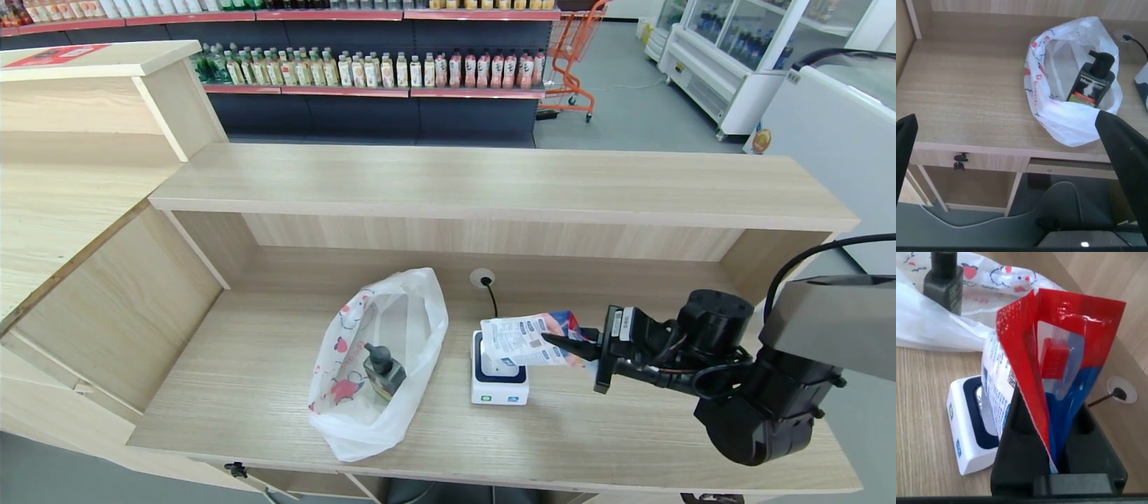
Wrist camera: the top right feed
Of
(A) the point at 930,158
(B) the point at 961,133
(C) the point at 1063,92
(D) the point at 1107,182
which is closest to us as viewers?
(B) the point at 961,133

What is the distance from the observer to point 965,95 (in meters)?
0.52

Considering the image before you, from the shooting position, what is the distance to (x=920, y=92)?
0.50 meters

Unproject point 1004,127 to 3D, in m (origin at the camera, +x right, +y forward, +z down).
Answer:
(-0.038, 0.481, 0.005)

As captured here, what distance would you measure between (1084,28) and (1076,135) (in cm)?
31.5

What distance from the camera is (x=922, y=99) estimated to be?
49.1 centimetres

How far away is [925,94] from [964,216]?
0.72 m

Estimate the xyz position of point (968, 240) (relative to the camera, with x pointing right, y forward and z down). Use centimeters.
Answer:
(-23.1, 97.5, 49.5)

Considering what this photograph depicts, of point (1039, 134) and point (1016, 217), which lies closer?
point (1039, 134)

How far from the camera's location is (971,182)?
1.00 meters

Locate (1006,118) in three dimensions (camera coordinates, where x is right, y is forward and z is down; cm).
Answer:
(-3.5, 49.6, -1.4)

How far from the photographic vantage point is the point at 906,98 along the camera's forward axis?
1.595 feet

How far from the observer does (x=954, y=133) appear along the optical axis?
454mm

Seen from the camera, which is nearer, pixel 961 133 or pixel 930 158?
pixel 961 133

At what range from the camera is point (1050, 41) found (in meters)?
0.60

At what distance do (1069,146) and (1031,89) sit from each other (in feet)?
0.46

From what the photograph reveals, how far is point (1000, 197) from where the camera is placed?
99.1 cm

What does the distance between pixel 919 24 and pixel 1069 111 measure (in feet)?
1.49

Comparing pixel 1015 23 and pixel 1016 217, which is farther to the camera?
pixel 1016 217

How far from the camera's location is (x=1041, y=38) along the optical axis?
57.2cm

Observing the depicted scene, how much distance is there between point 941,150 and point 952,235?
0.69 metres

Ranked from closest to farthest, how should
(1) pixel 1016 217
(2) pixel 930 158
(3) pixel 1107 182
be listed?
(2) pixel 930 158
(1) pixel 1016 217
(3) pixel 1107 182

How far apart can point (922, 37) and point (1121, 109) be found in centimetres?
53.2
